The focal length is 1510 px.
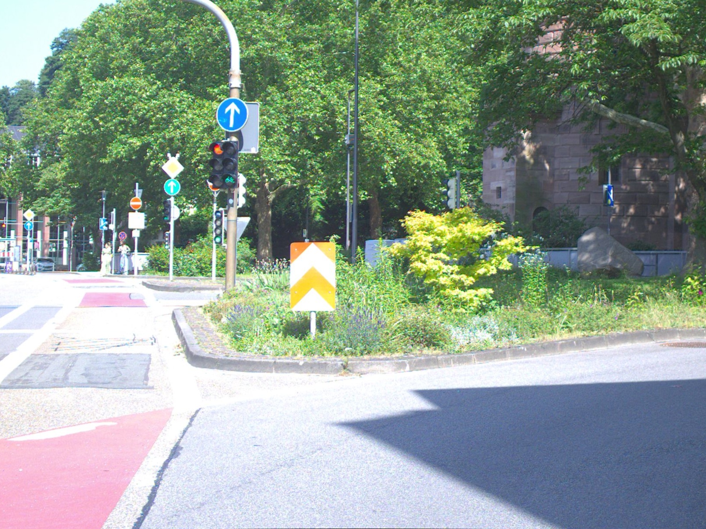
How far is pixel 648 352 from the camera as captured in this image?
18.3m

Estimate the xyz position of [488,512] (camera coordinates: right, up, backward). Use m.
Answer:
(0.75, -1.36, -8.37)

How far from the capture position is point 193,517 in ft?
27.2

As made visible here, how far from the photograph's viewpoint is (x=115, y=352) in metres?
19.2

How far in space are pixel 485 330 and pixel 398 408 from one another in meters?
5.68

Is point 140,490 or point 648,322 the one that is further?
point 648,322

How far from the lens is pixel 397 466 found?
9.86m

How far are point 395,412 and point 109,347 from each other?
8.11 meters

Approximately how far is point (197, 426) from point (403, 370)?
4.55 metres

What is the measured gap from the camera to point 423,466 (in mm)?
9889

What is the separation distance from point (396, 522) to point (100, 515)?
162 centimetres

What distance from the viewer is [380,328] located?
16.6 m

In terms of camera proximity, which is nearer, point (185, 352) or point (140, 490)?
point (140, 490)

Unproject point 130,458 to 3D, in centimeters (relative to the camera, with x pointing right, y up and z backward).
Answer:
(-150, -130, -1022)

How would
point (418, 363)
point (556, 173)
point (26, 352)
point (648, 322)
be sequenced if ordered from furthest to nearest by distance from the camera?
point (556, 173), point (648, 322), point (26, 352), point (418, 363)

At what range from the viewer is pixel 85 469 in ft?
32.2

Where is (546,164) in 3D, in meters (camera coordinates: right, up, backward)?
(7.81, 4.04, -61.26)

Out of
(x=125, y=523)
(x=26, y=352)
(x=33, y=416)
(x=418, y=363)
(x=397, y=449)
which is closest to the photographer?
(x=125, y=523)

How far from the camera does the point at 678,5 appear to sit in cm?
2003

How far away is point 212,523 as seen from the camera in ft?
26.4

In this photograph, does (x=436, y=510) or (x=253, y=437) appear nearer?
(x=436, y=510)

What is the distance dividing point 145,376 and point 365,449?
19.1 ft

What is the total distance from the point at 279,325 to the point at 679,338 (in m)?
5.33
